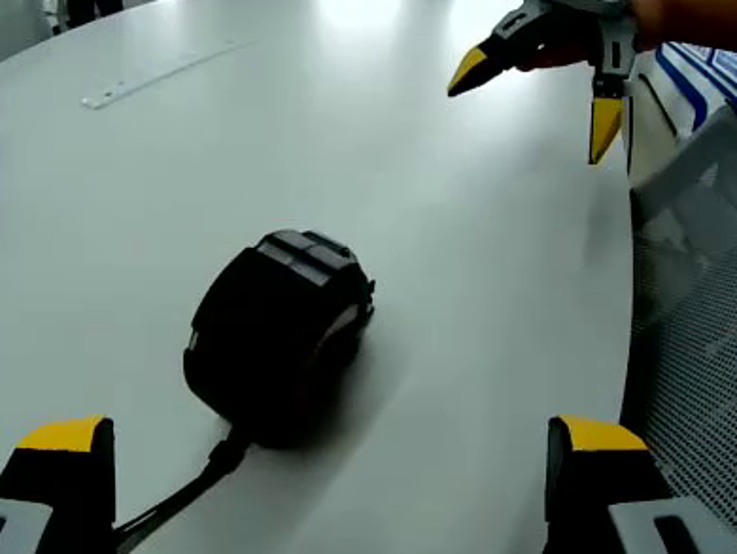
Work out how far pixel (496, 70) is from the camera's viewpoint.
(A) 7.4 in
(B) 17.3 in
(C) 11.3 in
(C) 11.3 in
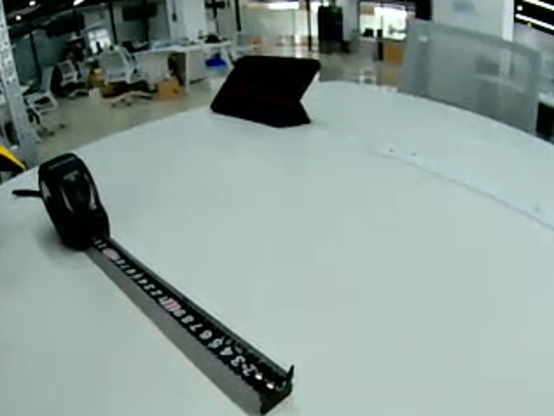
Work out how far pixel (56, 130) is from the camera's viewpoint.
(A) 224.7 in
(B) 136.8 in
(B) 136.8 in
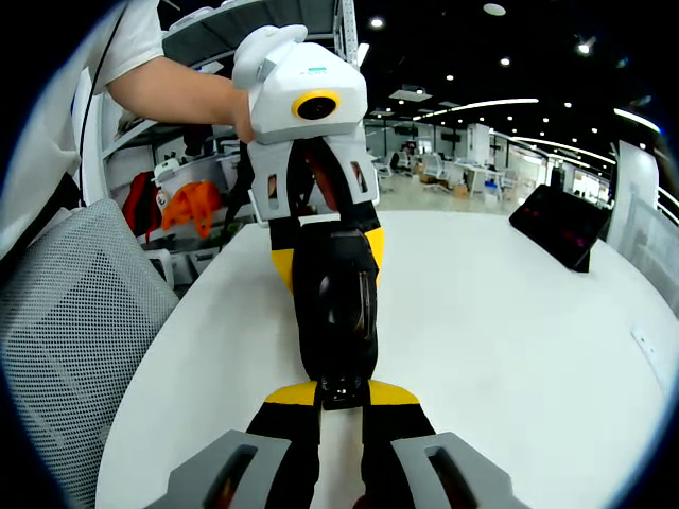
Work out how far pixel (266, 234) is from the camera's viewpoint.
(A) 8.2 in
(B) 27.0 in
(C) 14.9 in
(C) 14.9 in
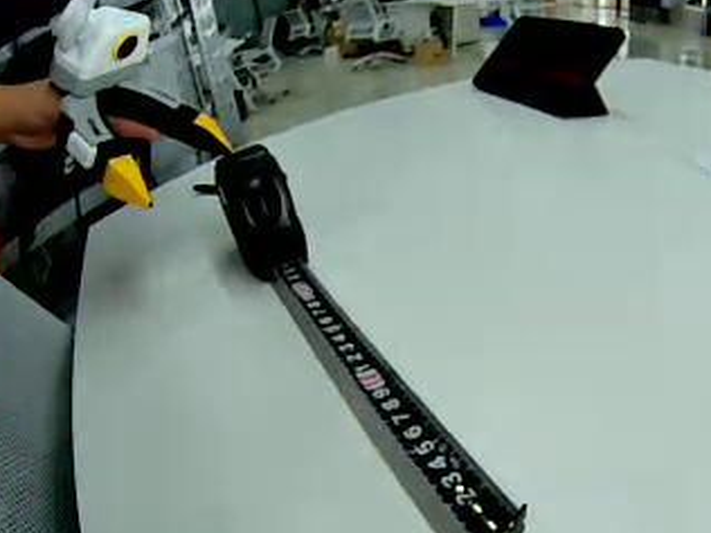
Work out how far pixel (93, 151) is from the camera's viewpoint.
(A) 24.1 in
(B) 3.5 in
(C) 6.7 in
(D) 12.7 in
(D) 12.7 in
